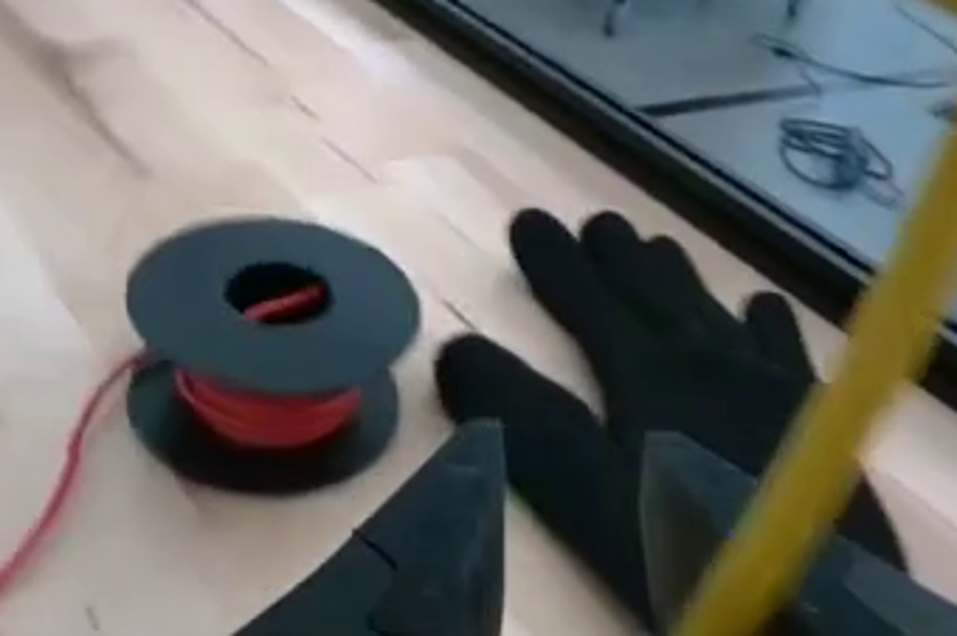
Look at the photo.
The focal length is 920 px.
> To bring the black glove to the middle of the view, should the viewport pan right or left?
right
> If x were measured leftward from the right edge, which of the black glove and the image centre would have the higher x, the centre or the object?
the centre
